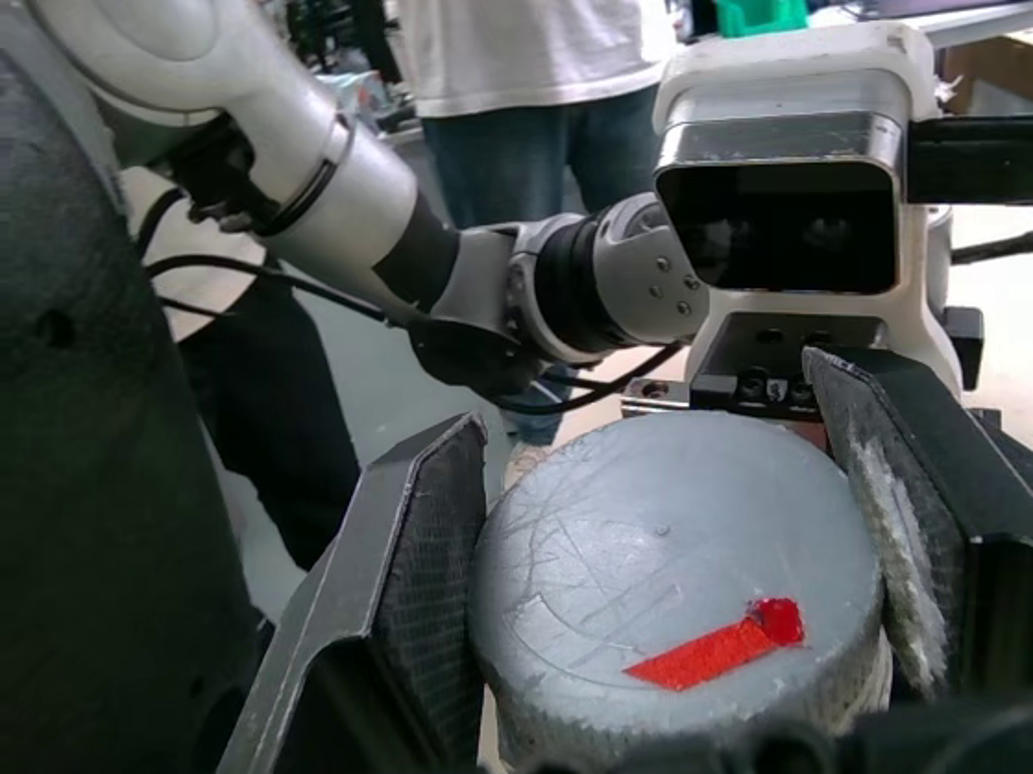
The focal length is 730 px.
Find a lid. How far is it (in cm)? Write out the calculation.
Position in the image: (675, 566)
Opposite edges: (470, 610), (875, 555)
Apparent size = sqrt((875 - 470)^2 + (610 - 555)^2) = 409 px
Physical size: about 4.4 cm
Distance = focal length * physical size / apparent size = 730 * 4.4 / 409 = 7.9 cm
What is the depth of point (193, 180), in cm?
26.3
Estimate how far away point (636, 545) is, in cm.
8.3
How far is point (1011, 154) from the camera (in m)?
0.130
